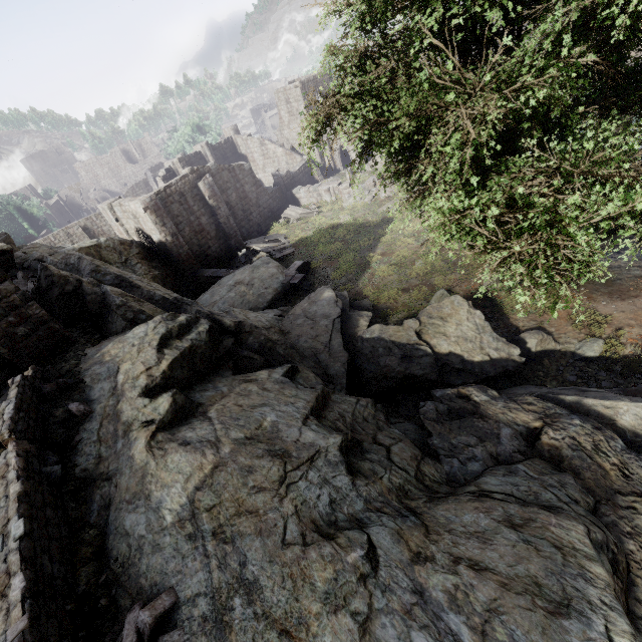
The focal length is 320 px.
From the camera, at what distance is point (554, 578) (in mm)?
3053

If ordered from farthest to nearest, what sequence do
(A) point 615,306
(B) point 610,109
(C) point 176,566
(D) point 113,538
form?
1. (A) point 615,306
2. (B) point 610,109
3. (D) point 113,538
4. (C) point 176,566

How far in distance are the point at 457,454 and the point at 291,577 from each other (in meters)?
3.27

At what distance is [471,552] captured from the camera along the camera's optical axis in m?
3.41

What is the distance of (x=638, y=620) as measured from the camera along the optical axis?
3.19 metres

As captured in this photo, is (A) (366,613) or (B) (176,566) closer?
(A) (366,613)

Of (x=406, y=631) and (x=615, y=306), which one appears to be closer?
(x=406, y=631)

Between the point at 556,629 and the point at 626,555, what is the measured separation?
1.81m

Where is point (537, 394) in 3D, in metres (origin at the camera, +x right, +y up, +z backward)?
(4.60, -1.57, -6.83)

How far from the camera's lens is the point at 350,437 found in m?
5.09

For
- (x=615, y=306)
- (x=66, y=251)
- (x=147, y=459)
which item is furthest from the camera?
(x=66, y=251)

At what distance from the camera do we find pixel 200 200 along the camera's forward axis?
82.4 ft

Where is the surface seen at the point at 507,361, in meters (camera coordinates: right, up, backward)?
(5.41, -1.18, -9.34)

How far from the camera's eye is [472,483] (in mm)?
4582

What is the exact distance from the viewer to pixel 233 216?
2795cm

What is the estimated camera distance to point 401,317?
47.6 ft

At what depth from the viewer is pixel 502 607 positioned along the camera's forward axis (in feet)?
9.48

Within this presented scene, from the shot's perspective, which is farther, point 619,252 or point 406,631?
point 619,252

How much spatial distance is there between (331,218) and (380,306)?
1409 centimetres

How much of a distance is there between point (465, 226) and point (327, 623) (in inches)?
217

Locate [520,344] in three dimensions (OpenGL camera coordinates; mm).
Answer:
(6649, -787, -10719)

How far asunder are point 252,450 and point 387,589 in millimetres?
2422

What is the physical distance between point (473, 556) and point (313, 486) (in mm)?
1951
